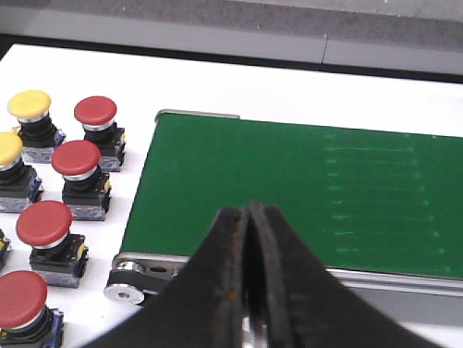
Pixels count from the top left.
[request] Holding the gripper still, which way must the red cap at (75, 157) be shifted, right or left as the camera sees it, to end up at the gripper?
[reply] Right
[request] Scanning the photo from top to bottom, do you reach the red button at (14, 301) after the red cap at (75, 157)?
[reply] Yes
